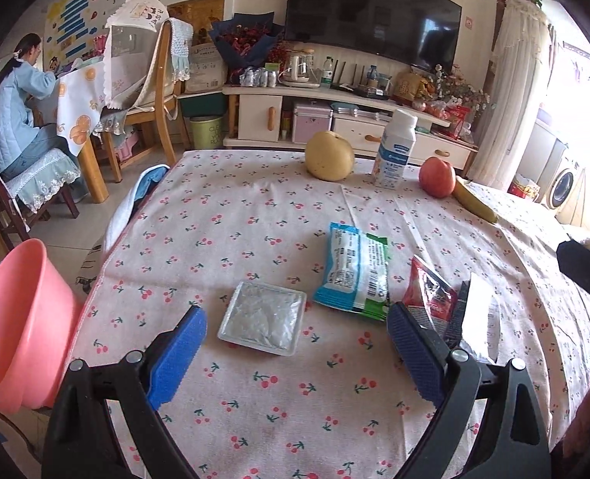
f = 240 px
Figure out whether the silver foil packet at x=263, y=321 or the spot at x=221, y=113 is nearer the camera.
Going with the silver foil packet at x=263, y=321.
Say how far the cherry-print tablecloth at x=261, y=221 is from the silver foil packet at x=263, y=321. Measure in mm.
About 138 mm.
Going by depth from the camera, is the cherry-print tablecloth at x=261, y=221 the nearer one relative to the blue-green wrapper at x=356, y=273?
No.
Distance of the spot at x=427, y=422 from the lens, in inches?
Somewhere near 5.0 in.
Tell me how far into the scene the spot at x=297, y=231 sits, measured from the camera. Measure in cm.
28.2 cm from the camera.
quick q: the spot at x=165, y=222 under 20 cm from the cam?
No.
